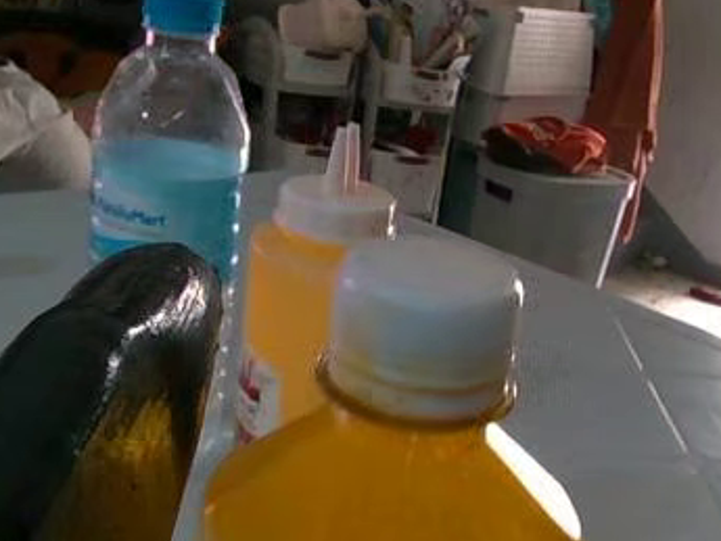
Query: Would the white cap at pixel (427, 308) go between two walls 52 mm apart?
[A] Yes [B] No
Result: [A]
